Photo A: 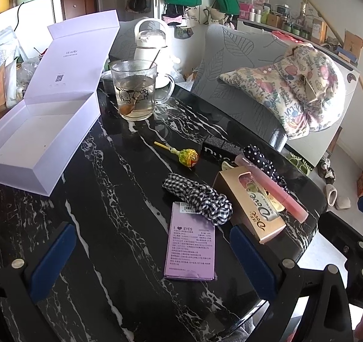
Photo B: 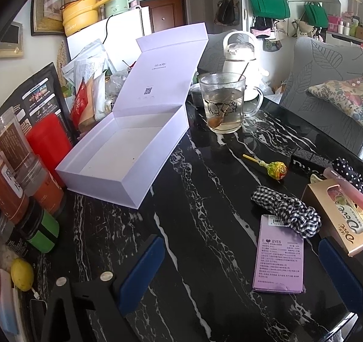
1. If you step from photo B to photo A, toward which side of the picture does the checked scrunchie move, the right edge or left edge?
left edge
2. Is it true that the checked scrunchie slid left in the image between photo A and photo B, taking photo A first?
no
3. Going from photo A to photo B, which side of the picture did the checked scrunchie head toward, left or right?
right
